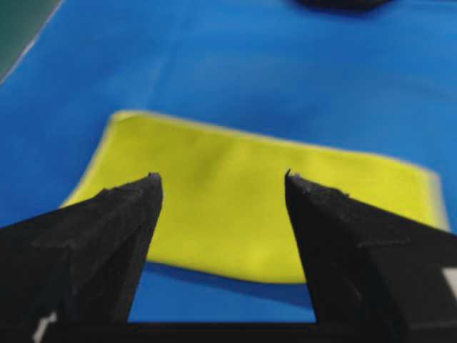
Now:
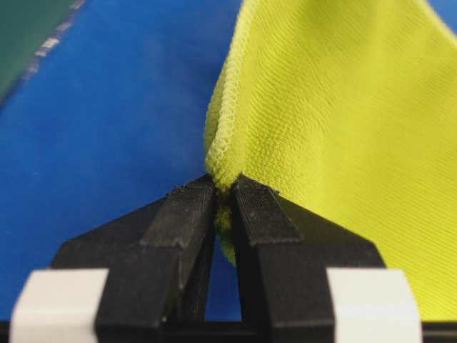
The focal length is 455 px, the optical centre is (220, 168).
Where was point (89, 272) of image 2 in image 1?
out of view
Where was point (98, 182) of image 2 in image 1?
out of view
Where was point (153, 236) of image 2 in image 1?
on the gripper
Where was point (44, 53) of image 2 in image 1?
out of view
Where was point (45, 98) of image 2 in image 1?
out of view
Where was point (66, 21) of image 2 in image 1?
out of view
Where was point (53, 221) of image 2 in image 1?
out of view
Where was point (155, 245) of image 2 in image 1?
on the gripper
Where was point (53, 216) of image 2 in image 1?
out of view
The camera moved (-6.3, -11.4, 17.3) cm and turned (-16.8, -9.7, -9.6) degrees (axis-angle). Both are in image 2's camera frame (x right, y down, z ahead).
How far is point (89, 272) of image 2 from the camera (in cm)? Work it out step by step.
Same point in image 1: out of view, so can't triangulate
Depth by eye ≈ 7.1 cm
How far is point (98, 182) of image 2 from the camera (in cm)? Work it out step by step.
Same point in image 1: out of view, so can't triangulate
Depth by eye ≈ 22.5 cm
